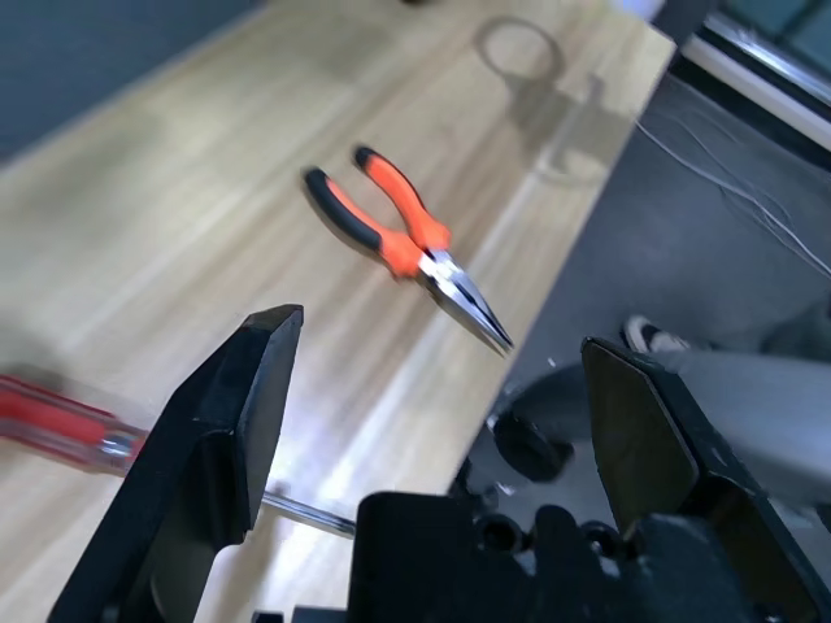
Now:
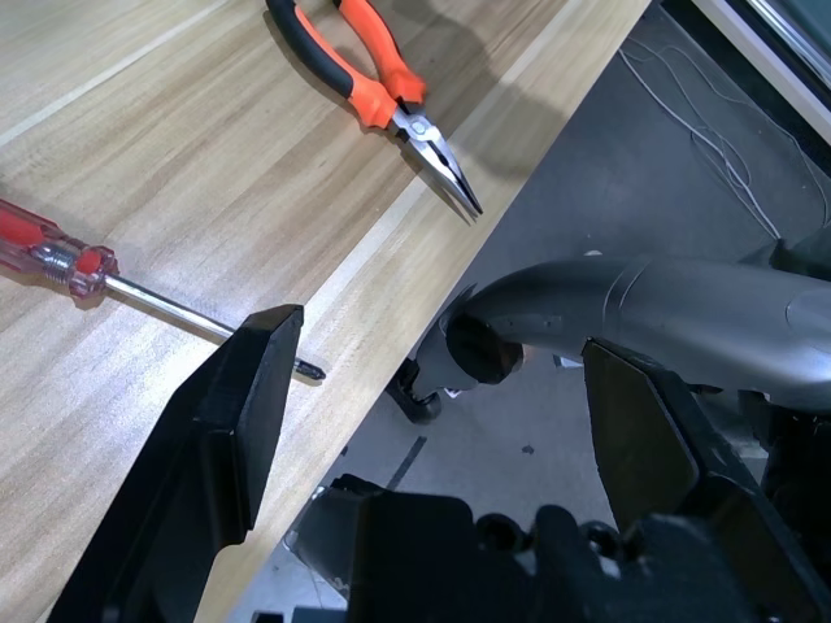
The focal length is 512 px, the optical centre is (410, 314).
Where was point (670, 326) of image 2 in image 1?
[720, 423]
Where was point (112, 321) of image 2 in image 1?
hidden
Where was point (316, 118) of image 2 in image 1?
[339, 275]
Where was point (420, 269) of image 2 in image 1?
[450, 408]
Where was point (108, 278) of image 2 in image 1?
hidden
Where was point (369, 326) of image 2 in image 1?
[405, 474]
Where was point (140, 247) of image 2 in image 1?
hidden
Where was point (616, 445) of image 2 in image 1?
on the gripper
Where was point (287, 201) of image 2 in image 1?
[319, 360]
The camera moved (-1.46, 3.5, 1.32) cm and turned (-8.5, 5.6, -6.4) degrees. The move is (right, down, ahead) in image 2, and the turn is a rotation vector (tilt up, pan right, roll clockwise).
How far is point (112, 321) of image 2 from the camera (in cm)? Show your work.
In image 1: hidden, so can't triangulate
Depth by eye ≈ 21.8 cm
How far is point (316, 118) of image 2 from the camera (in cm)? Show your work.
In image 1: (339, 275)
Lens distortion: small
Without the rotation = (339, 275) rotated by (8.5, -5.6, 6.4) degrees = (294, 185)
Shift in y = 185 - 118 = 67 px
Pixels from centre = 185 - 314 = -129 px
Depth = (focal length · move down - pixels from centre · move ahead) / shift = (512 · 3.5 - (-129) · 1.32) / 67 = (1792 - (-170.28)) / 67 = 1962.28 / 67 = 29.3 cm
